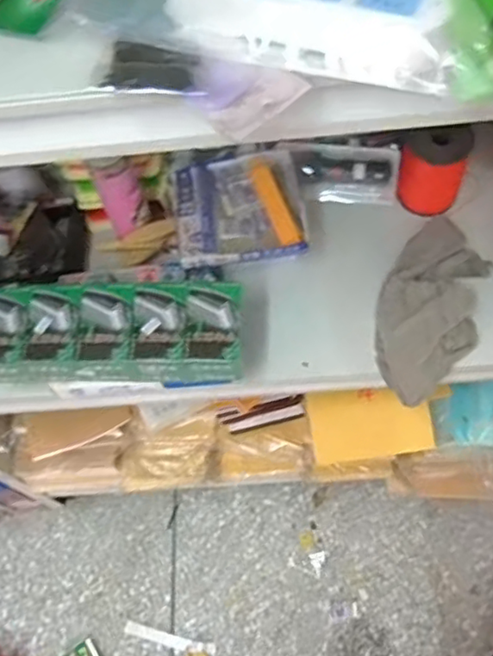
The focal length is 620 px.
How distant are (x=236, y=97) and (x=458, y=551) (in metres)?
1.119

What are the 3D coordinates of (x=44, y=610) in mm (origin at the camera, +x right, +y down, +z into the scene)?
(-424, 594, 1283)

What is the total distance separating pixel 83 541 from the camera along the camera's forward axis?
4.380ft

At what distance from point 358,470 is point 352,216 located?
45.9 centimetres

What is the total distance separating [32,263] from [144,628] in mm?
780

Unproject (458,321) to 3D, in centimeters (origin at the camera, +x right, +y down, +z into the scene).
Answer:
(25.7, -0.8, 75.1)

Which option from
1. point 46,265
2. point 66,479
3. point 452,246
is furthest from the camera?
point 66,479

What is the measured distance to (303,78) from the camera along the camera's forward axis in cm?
38.1

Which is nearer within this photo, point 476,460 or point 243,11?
point 243,11

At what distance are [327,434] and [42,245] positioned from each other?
49.0 centimetres

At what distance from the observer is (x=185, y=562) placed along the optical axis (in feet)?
4.208

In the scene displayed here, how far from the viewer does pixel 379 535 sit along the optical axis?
1266 millimetres

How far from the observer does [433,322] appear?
745 millimetres

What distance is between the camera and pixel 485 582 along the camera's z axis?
118.4 centimetres

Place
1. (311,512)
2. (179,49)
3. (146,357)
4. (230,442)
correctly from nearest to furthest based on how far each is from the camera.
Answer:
(179,49) → (146,357) → (230,442) → (311,512)

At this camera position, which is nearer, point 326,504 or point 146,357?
point 146,357

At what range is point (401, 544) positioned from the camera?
1.250 metres

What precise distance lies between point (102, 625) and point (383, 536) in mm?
607

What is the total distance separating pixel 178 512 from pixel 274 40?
1.123 metres

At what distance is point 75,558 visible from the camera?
1.323 metres

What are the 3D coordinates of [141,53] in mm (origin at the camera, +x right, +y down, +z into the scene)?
(-63, -164, 389)

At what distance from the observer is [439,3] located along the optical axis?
1.152 ft

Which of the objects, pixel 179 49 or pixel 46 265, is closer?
pixel 179 49
